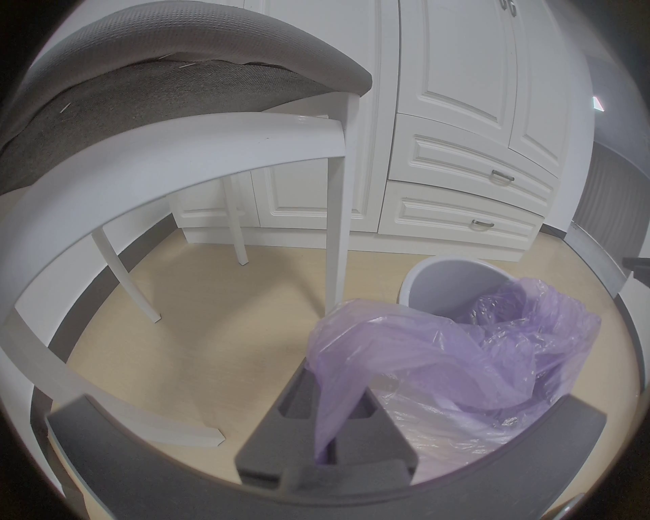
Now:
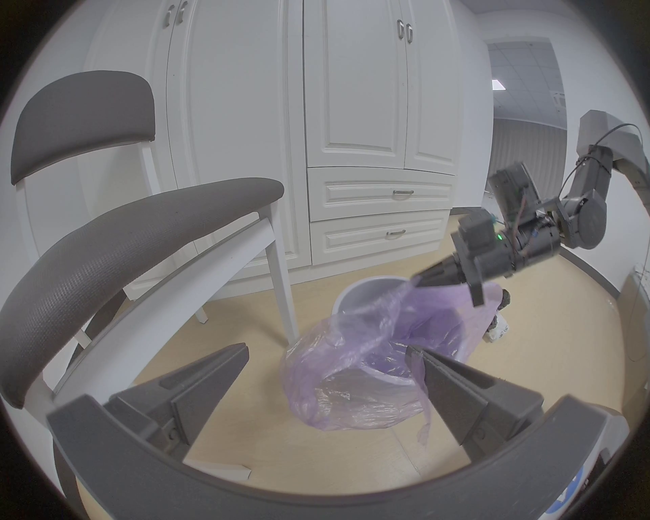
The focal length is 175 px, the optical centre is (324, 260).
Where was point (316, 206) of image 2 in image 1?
[399, 161]
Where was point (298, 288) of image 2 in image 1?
[355, 255]
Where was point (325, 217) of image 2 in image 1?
[407, 179]
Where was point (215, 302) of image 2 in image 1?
[261, 247]
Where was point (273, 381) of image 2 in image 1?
[292, 349]
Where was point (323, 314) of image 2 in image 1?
[375, 292]
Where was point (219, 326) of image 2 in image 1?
[258, 272]
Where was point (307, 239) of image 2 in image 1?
[379, 200]
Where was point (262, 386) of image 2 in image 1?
[278, 352]
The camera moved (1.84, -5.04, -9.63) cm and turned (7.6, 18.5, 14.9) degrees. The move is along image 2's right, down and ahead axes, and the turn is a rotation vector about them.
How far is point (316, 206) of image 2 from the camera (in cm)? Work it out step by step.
Match in image 1: (399, 161)
Lens distortion: too large to triangulate
Depth ≈ 58.4 cm
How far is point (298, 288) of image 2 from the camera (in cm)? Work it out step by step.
Match in image 1: (355, 255)
Lens distortion: small
With the camera's turn undone = (355, 255) rotated by (-7.6, -18.5, -14.9) degrees = (299, 278)
Disparity in y = 278 − 288 = -10 px
Pixels from centre = 278 − 260 = 18 px
Depth = (focal length × move down − pixels from centre × move ahead) ÷ disparity = (175 × (-5.04) − 18 × (-9.63)) ÷ (-10) = (-882 − (-173.34)) ÷ (-10) = -708.66 ÷ (-10) = 70.9 cm
